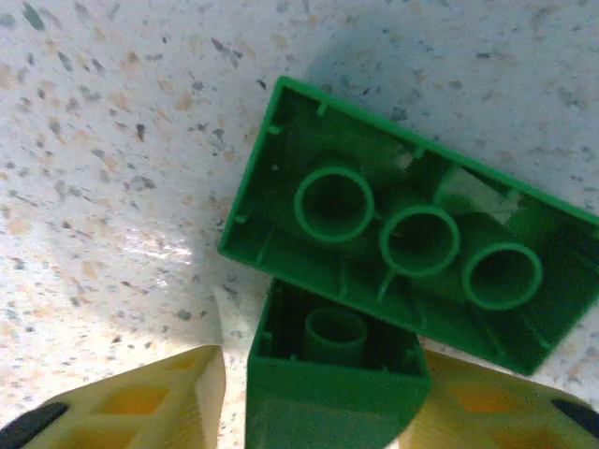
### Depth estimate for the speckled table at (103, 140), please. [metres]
0.082

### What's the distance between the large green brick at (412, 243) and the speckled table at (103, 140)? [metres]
0.071

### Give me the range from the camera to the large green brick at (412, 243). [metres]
0.072

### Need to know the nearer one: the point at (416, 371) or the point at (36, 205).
point at (416, 371)

